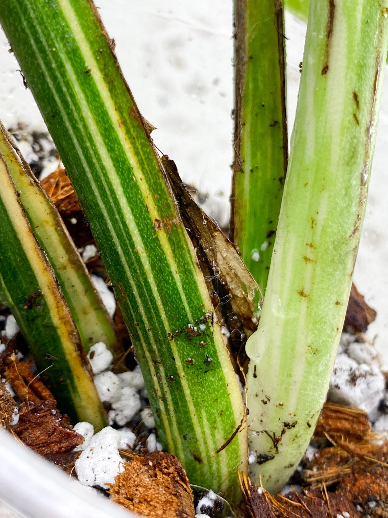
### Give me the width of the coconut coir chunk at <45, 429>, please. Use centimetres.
1.0 centimeters

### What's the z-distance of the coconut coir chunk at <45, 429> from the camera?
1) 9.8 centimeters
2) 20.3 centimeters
1

